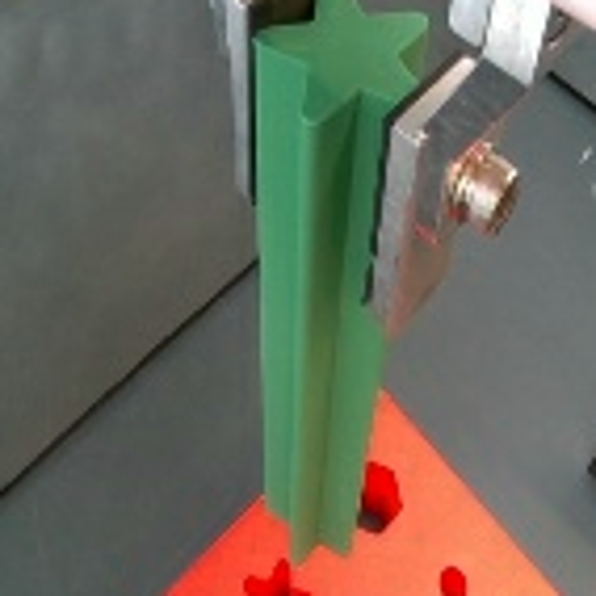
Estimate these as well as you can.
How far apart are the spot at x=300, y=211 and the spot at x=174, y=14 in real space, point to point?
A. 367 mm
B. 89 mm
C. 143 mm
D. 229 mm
A. 367 mm
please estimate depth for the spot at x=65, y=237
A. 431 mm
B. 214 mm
A. 431 mm
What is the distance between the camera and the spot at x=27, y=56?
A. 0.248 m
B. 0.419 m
B. 0.419 m
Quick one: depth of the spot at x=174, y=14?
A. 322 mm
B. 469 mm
B. 469 mm
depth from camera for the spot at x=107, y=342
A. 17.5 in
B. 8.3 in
A. 17.5 in
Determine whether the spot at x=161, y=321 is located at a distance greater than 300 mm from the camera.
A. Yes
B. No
A. Yes
